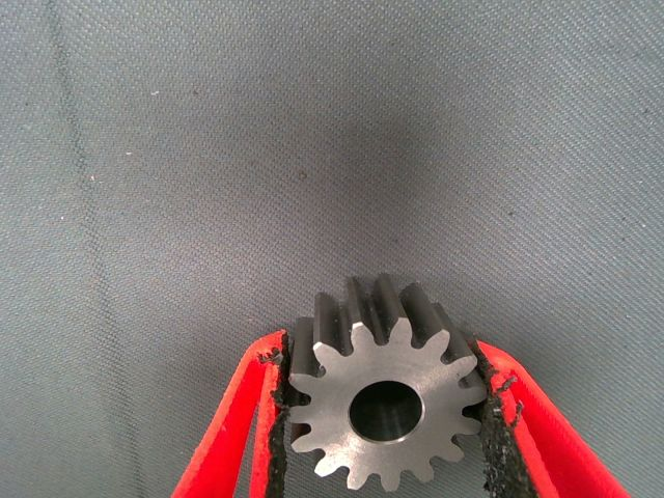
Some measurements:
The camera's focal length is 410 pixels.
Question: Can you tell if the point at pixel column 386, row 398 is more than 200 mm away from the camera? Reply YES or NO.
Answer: NO

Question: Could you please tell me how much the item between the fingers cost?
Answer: I'm sorry, but its price can't be told from the photo.

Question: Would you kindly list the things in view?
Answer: In view are a metal gear, two red gripper fingers with black padding, and a grey textured surface.

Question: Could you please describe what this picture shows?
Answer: A metal gear with a round hole through its center is held between two red gripper fingers with worn black padding, above a grey woven-looking surface.

